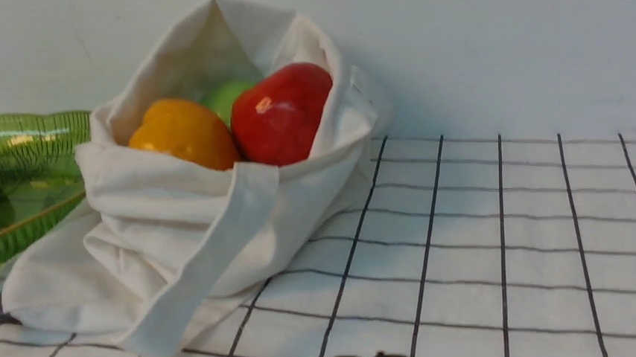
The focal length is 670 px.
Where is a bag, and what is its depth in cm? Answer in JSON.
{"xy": [182, 232], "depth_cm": 39.5}
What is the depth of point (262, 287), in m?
0.416
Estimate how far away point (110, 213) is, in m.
0.399
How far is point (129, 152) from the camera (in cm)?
39.5
